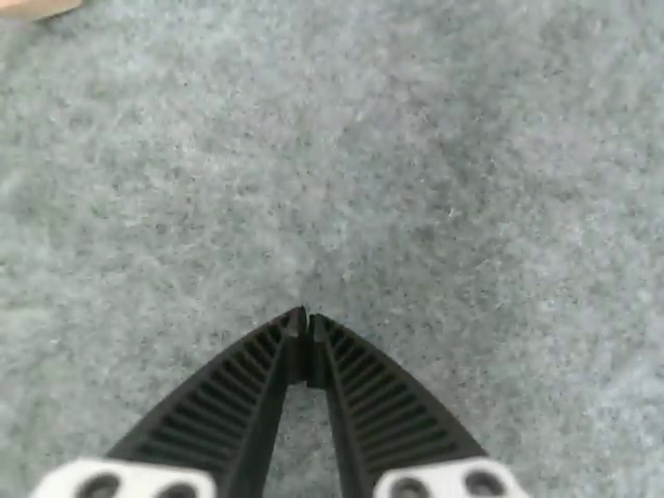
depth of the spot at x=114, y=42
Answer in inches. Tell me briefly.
Measured from the camera, the spot at x=114, y=42 is 5.4 in away.

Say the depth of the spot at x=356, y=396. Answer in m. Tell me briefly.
The depth of the spot at x=356, y=396 is 0.094 m.

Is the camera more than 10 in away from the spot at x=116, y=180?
Nope

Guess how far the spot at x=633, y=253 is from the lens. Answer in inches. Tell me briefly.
Along the camera's viewing axis, the spot at x=633, y=253 is 5.5 in out.

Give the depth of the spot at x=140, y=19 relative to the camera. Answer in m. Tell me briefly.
In camera coordinates, the spot at x=140, y=19 has a depth of 0.139 m.

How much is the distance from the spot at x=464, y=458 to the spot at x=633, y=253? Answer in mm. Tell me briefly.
The distance of the spot at x=464, y=458 from the spot at x=633, y=253 is about 96 mm.

